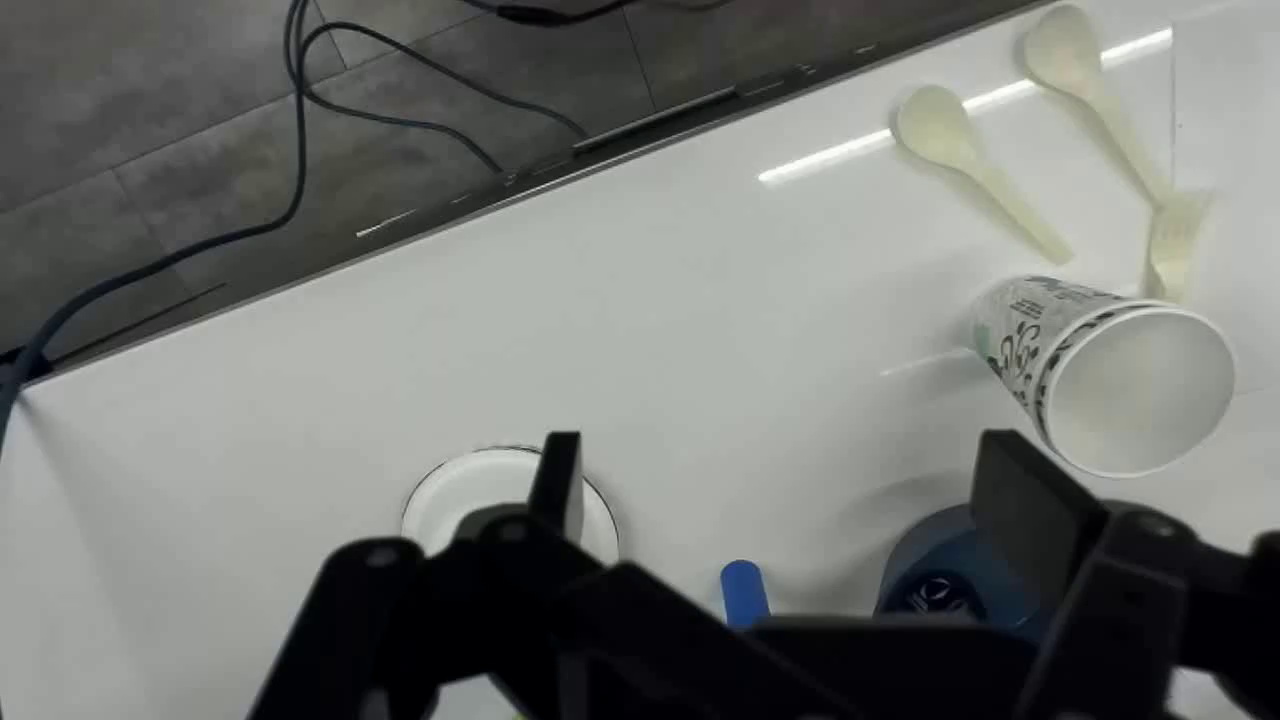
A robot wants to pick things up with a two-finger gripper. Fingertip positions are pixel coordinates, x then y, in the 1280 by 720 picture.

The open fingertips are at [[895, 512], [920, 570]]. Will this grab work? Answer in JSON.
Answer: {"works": true}

